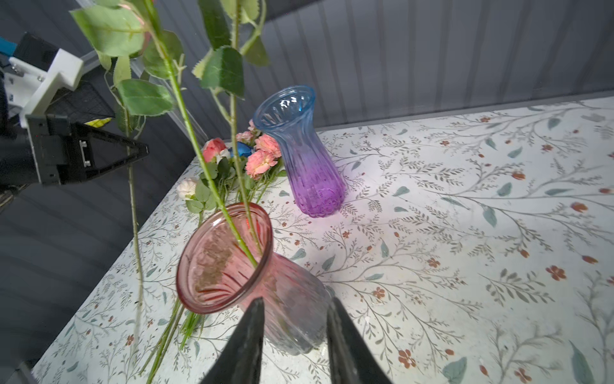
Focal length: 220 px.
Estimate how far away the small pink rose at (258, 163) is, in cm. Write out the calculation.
True span ≈ 7.1 cm
Opposite edges: (247, 173), (270, 153)
Span in the image = √((270 − 247)² + (173 − 153)²) = 30 px
Depth = focal length × true span ÷ span in the image = 220 × 7.1 ÷ 30 = 52.1 cm
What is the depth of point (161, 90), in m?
0.190
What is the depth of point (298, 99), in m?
0.337
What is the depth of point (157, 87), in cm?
18.9
